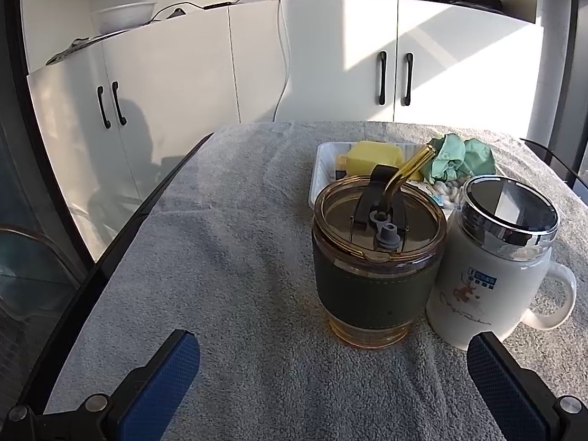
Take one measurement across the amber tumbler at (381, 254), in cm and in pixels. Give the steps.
Real size ≈ 13.1 cm
Edges: (369, 173), (394, 342)
Apparent size = √((394 - 369)² + (342 - 173)²) = 171 px
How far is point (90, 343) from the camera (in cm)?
23.9
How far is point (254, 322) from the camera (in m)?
0.27
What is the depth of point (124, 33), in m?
0.59
